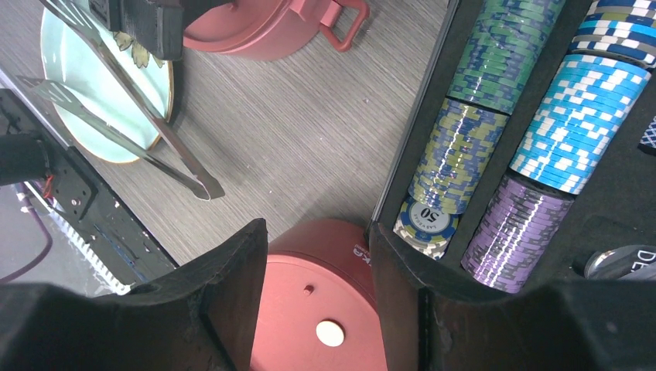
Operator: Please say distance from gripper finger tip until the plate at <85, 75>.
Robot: approximately 39.3 cm
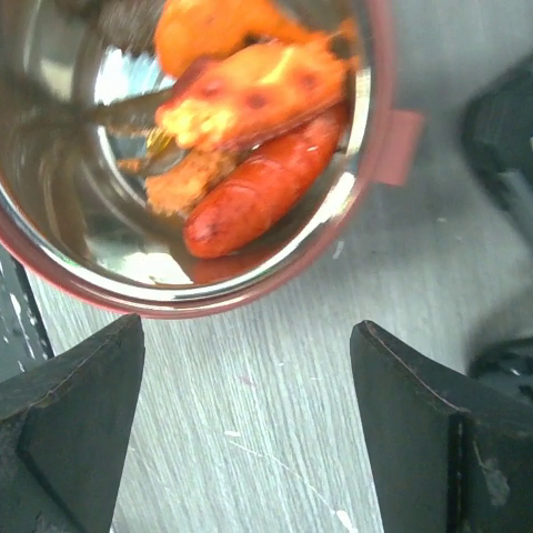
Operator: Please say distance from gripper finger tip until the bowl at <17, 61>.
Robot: approximately 13.1 cm
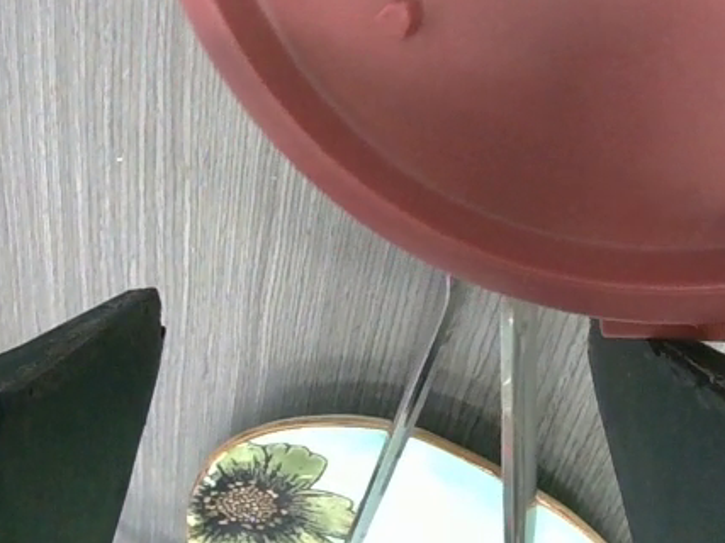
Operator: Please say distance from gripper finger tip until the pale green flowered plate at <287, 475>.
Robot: approximately 17.1 cm
